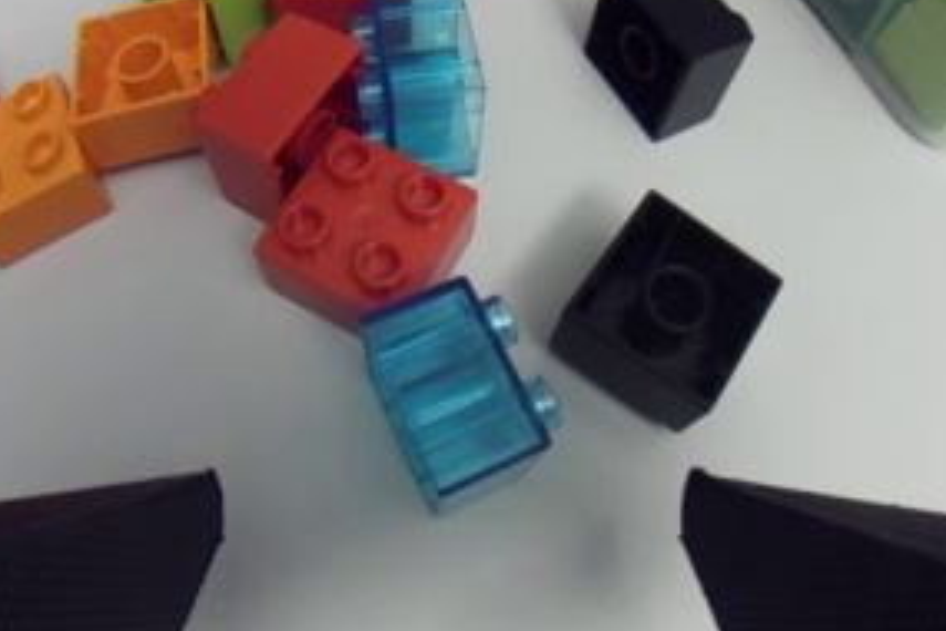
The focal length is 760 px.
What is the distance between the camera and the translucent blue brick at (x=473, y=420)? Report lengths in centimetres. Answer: 11.5
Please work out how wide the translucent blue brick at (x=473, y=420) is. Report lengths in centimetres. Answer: 2.1
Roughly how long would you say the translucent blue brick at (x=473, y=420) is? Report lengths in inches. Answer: 1.3
